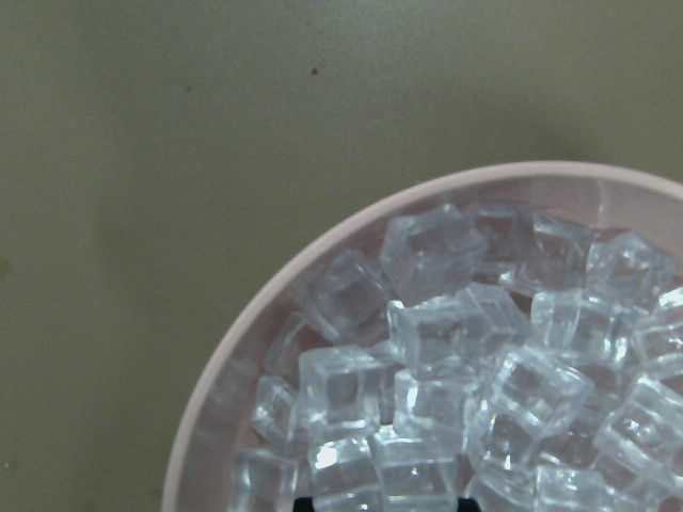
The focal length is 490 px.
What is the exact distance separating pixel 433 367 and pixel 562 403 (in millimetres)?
43

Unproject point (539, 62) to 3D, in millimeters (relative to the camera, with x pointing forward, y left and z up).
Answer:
(219, -87, 85)

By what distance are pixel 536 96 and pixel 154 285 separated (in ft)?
0.623

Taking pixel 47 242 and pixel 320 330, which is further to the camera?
pixel 47 242

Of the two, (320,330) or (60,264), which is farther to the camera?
(60,264)

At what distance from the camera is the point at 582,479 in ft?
0.525

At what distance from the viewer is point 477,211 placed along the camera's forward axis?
0.517 feet

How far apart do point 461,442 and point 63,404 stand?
0.177m

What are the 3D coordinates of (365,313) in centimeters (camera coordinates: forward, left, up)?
(16.7, -0.8, -2.0)

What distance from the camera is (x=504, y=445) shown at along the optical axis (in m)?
0.155

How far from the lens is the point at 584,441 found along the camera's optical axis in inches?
6.31

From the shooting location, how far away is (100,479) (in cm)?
22.5

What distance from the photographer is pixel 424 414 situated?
0.154 metres

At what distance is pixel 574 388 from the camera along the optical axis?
6.20 inches

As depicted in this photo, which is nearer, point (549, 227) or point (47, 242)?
point (549, 227)

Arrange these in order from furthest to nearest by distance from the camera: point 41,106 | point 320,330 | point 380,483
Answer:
1. point 41,106
2. point 320,330
3. point 380,483

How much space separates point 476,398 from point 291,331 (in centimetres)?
6.5

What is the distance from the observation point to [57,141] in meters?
0.213

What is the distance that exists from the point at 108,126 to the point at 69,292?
0.247 feet

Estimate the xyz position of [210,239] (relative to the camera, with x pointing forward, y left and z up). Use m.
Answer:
(0.219, 0.059, 0.007)

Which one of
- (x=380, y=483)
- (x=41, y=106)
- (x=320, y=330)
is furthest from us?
(x=41, y=106)

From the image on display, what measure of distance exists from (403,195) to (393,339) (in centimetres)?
4.7

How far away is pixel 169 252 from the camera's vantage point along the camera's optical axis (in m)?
0.219
